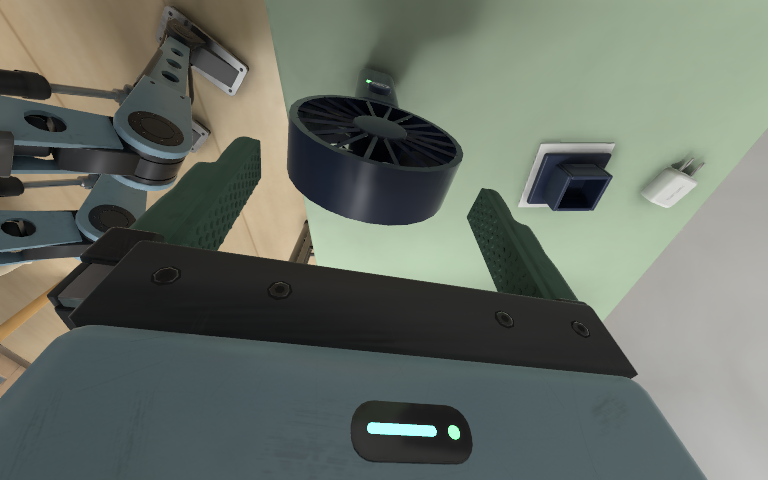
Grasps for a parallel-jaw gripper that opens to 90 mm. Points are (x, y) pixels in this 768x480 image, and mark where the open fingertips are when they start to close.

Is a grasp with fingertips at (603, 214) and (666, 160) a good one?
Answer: No

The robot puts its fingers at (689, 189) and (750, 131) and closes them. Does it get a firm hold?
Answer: No

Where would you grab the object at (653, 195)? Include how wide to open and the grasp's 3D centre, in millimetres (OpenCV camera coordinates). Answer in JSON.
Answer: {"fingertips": [[645, 203], [699, 150]], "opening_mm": 78, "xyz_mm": [367, -78, 374]}

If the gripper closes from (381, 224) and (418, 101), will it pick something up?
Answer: Yes

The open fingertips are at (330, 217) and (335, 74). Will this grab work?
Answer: Yes

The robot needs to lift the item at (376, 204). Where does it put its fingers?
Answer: [[357, 80], [359, 223]]

